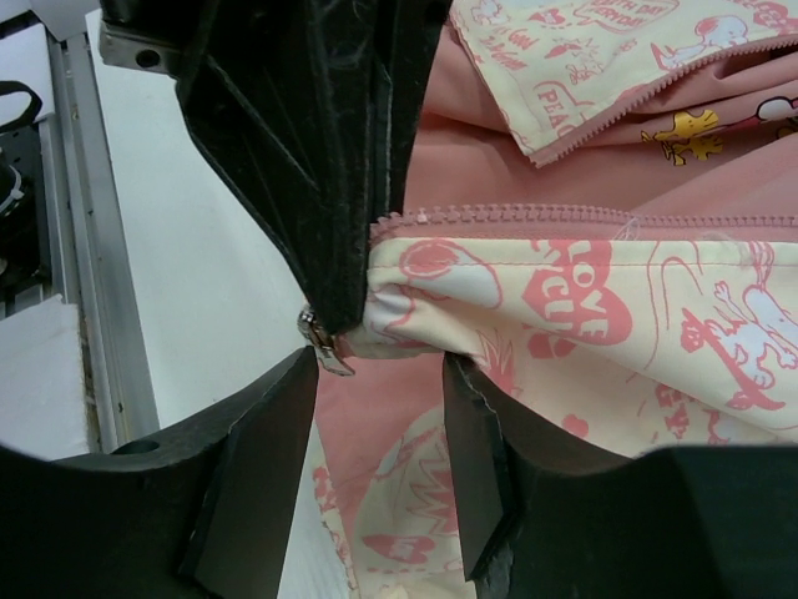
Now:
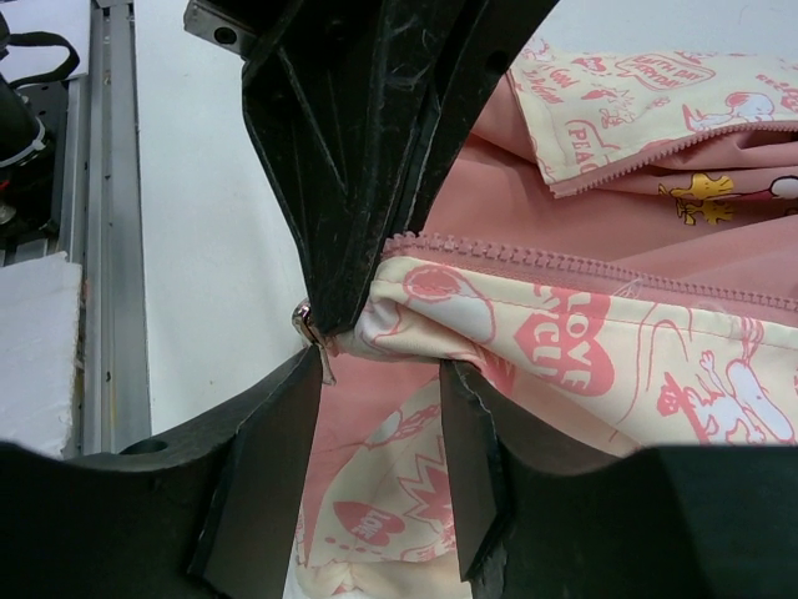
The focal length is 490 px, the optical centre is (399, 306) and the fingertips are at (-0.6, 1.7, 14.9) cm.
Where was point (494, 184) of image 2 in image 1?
[474, 164]
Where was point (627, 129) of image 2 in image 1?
[598, 81]
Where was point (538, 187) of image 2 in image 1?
[518, 160]
